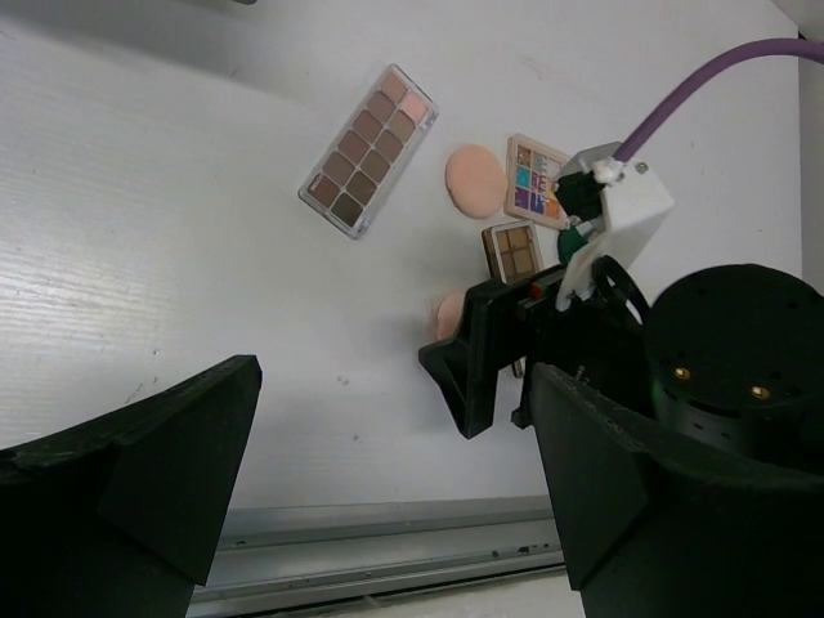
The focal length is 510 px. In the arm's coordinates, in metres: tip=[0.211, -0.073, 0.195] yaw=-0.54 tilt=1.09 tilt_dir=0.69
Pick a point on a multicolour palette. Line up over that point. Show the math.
Multicolour palette: pixel (533, 164)
Where the gripper would land: (237, 368)
Offset right in the picture ≈ 0.244 m
Offset up in the picture ≈ 0.182 m
Picture right, in the arm's axes = (cos(yaw), sin(yaw)) = (cos(-0.54), sin(-0.54)) = (0.858, -0.514)
Picture up, in the arm's axes = (-sin(yaw), cos(yaw)) = (0.514, 0.858)
Move = offset right · picture right + offset up · picture up = 0.244 · (0.858, -0.514) + 0.182 · (0.514, 0.858) = (0.303, 0.031) m
Goal = tip + move = (0.211, -0.073) + (0.303, 0.031) = (0.514, -0.042) m
Distance to move = √(0.303² + 0.031²) = 0.305 m
Lined up before moving (within 0.02 m)? 0.305 ≥ 0.02, so no
